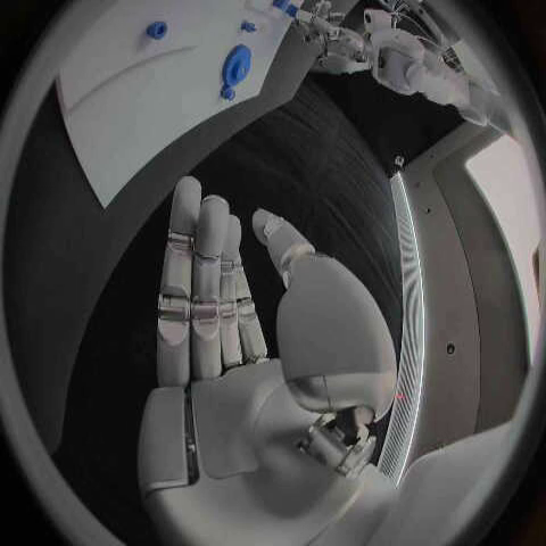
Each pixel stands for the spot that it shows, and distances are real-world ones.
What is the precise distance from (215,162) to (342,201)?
823 mm

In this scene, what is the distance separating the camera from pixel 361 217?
99.3 centimetres

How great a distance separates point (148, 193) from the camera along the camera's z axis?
0.619 feet

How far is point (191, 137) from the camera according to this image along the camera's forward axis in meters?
0.206

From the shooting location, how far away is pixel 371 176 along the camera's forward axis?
1.335 m

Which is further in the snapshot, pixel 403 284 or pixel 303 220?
pixel 403 284

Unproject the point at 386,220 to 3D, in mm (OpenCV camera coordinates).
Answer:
(1187, -426, 1233)

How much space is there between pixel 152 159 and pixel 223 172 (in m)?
0.518

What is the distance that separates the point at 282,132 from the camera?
0.857 meters

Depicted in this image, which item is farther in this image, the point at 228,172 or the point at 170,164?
the point at 228,172

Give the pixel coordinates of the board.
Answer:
(137, 92)

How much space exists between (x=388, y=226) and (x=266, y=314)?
1463 mm

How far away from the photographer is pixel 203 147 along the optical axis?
25.9cm

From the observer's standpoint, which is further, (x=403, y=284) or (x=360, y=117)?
(x=360, y=117)

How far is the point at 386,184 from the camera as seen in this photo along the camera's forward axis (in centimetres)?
154.4

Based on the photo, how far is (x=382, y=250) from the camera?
1.041m

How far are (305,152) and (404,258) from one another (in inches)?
50.99

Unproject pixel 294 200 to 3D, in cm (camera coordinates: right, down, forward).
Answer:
(13.2, -29.6, 74.2)

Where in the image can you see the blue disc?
[237, 63]
